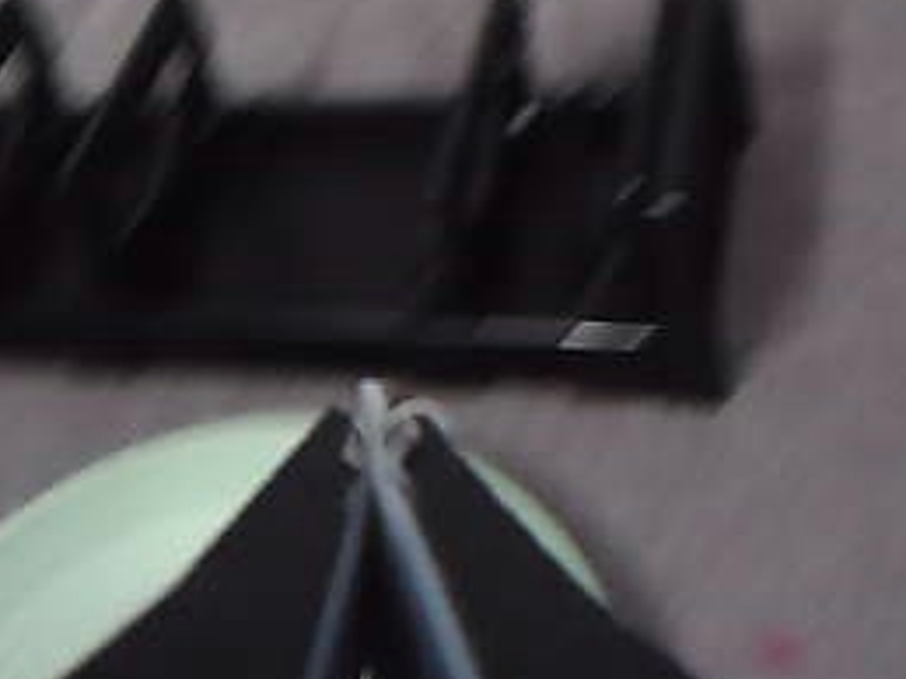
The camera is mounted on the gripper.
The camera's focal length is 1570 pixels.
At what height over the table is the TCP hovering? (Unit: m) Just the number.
0.243
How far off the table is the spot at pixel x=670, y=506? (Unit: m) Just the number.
0.000
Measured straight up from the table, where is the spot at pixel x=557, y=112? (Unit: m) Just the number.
0.017
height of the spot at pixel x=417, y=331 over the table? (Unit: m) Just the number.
0.020
